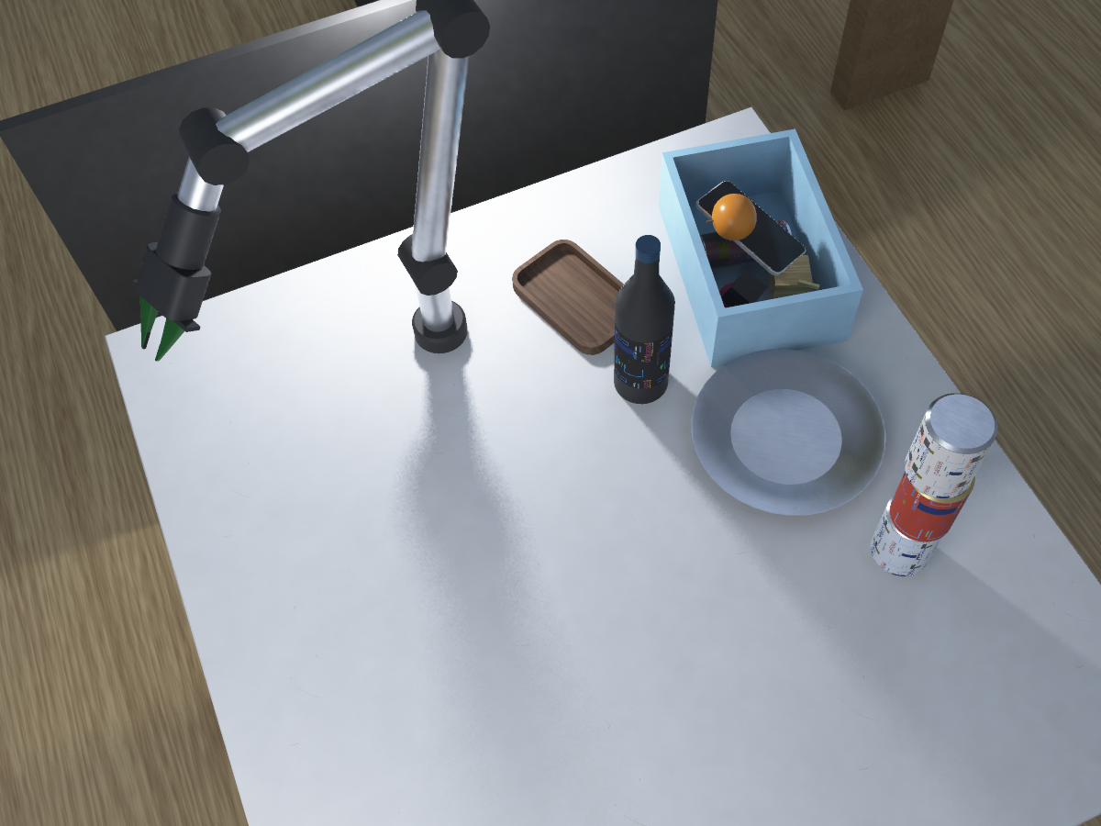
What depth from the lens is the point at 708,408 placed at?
1648 millimetres

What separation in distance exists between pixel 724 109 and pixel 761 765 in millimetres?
2045

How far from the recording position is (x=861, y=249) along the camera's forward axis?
282.6cm

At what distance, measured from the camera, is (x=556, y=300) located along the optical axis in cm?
176.7

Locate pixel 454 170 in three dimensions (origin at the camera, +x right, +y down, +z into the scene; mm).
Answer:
(-117, -295, 1471)

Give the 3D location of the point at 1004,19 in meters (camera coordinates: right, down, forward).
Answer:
(1.201, -1.041, 3.202)

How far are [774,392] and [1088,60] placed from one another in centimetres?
200.3

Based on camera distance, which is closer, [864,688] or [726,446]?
[864,688]

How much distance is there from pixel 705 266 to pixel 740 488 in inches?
12.06

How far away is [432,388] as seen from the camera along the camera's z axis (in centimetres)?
170.0

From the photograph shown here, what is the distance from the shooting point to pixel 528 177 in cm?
211.2

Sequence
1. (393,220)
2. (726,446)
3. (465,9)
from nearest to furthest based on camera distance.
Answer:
1. (465,9)
2. (726,446)
3. (393,220)

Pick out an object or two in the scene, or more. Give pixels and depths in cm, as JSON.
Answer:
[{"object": "can", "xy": [950, 445], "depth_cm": 125.0}, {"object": "phone", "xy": [764, 234], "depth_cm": 173.3}]

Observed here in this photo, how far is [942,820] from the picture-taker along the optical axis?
4.510ft

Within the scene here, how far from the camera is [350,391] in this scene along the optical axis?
170.2 centimetres

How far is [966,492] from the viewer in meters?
1.344

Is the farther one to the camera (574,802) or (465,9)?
(574,802)

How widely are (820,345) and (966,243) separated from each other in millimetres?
1292
